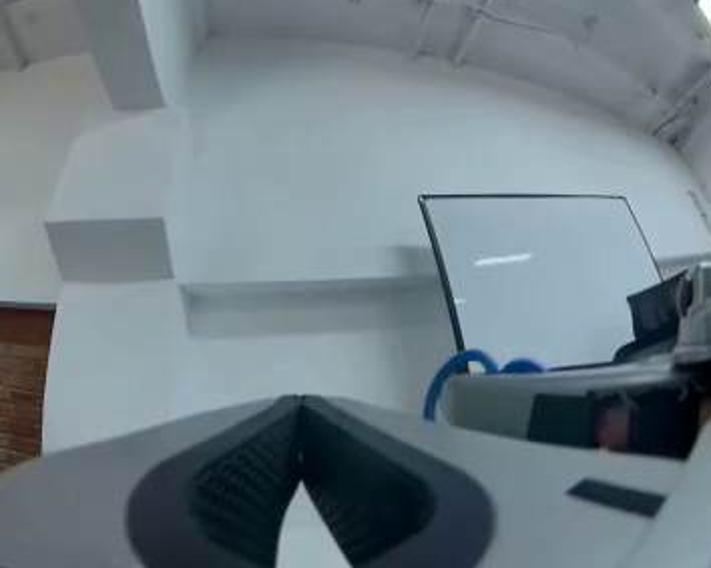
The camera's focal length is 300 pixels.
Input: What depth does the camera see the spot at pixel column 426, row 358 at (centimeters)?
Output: Maybe 117.1 centimeters.
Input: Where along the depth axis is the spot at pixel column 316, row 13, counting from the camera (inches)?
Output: The depth is 56.0 inches.
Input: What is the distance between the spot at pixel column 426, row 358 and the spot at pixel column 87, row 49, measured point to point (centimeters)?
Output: ~264.8 centimeters
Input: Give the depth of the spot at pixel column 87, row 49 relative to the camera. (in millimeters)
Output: 1122 millimeters.
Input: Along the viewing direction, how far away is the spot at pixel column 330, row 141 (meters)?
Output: Depth: 1.253 meters.
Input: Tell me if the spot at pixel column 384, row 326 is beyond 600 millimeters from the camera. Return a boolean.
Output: True
